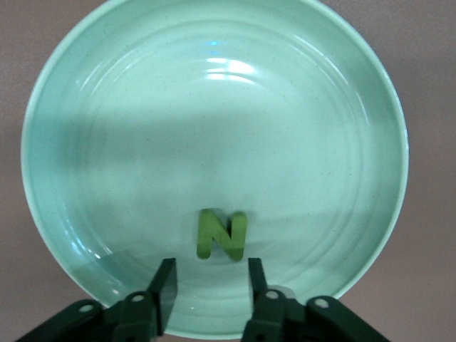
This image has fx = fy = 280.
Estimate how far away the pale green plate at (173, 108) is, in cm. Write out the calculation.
Actual size: about 19.4 cm
Opposite edges: (23, 169), (407, 169)
Apparent size = 407 - 23 = 384 px
Distance from the camera = focal length * actual size / apparent size = 280 * 19.4 / 384 = 14.1 cm
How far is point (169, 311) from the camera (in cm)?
14.1
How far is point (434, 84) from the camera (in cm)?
15.2
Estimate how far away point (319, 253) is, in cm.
17.4
